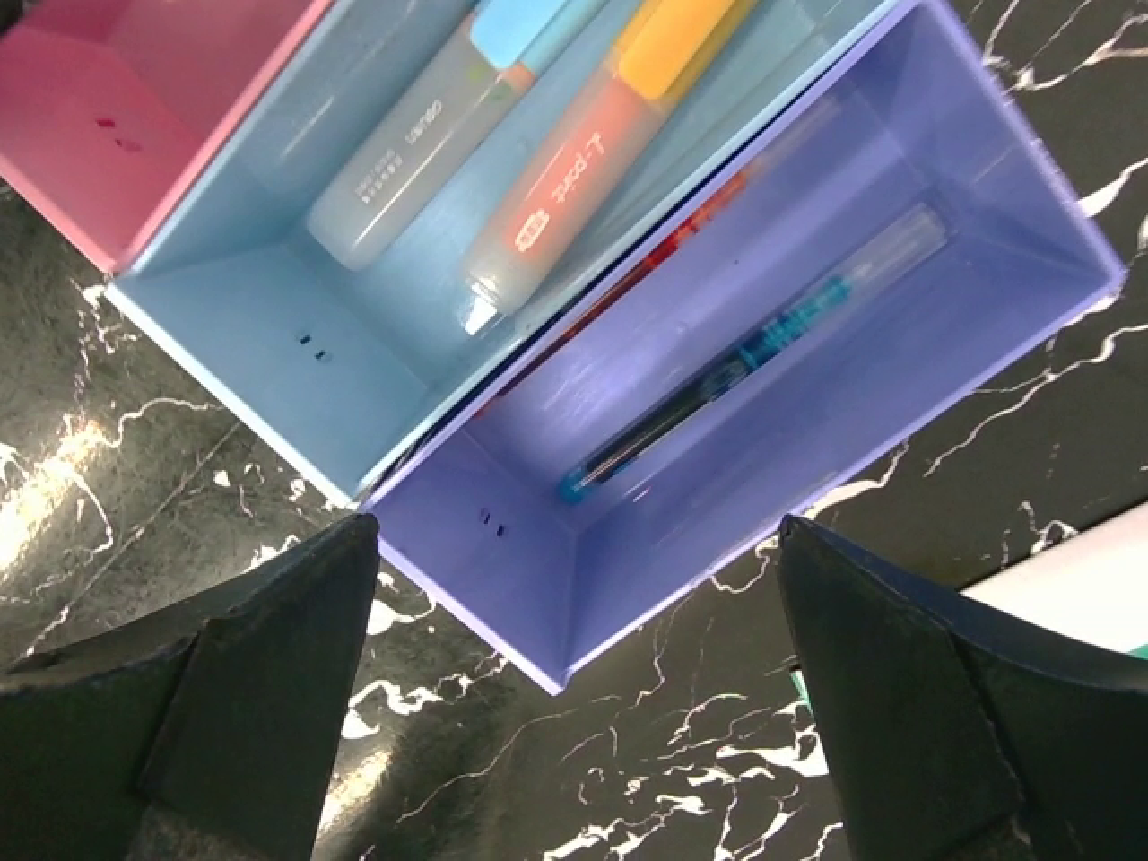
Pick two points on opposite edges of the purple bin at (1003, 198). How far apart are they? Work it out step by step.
True span ≈ 16.6 cm
Edges: (410, 576), (1031, 130)
Span in pixels = √((1031 - 410)² + (576 - 130)²) = 765 px
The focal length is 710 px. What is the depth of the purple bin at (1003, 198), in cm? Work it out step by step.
Distance = focal length × true span / span in pixels = 710 × 16.6 / 765 = 15.4 cm
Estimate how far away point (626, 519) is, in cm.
23.5
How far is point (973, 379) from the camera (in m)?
0.153
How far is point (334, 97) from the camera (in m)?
0.167
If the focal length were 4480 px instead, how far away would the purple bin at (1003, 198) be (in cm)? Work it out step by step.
Distance = focal length × true span / span in pixels = 4480 × 16.6 / 765 = 97.2 cm
